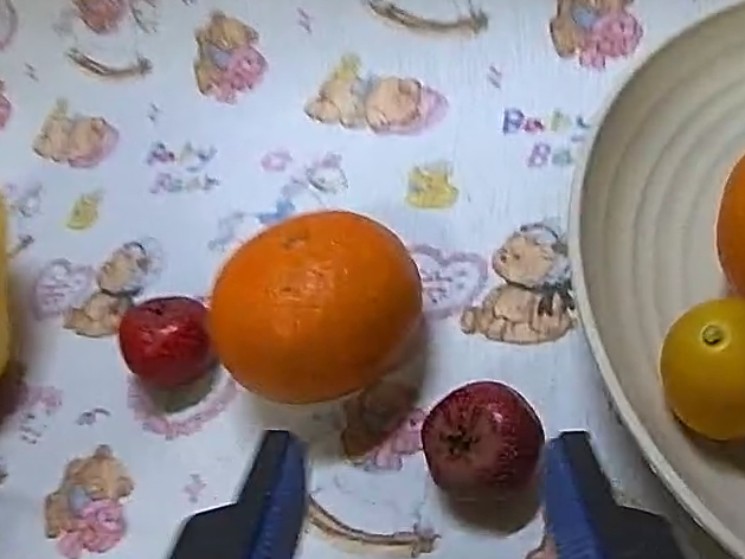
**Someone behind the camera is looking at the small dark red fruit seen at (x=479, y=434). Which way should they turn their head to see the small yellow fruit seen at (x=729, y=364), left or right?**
Right.

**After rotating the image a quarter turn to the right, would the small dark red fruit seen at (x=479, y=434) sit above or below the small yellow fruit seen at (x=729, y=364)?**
Above.

